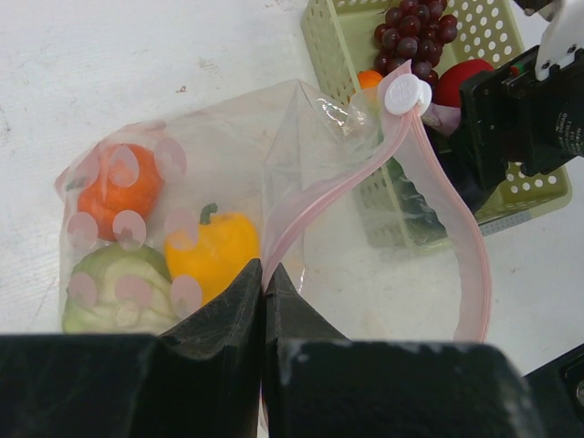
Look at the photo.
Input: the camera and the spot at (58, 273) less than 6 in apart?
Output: Nope.
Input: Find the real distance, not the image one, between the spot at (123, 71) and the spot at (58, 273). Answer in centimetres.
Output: Estimated: 20.1 cm.
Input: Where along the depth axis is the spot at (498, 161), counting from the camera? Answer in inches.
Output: I'd estimate 12.8 in.
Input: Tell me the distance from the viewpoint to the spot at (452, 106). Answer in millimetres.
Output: Around 423 mm.
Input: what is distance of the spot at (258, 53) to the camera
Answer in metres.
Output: 0.426 m, roughly.
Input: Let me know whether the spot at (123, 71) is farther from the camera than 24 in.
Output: Nope.
